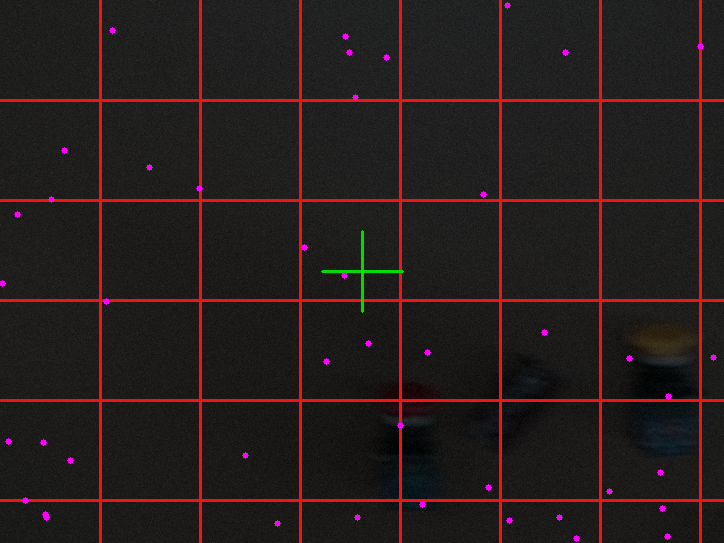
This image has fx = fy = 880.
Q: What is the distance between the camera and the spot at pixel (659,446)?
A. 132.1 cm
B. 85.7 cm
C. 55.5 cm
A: C
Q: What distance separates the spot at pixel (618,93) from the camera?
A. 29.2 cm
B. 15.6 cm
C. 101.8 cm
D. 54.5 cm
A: D
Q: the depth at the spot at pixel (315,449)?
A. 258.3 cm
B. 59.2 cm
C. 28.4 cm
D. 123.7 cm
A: B
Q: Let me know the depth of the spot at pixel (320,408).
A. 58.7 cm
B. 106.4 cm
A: A
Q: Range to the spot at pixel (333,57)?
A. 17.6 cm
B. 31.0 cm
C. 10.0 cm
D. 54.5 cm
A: D
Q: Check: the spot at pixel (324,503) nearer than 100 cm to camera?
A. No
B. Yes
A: B
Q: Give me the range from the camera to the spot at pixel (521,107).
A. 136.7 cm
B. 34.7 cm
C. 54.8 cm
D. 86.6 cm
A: C
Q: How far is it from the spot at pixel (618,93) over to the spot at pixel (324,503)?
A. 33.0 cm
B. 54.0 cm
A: A
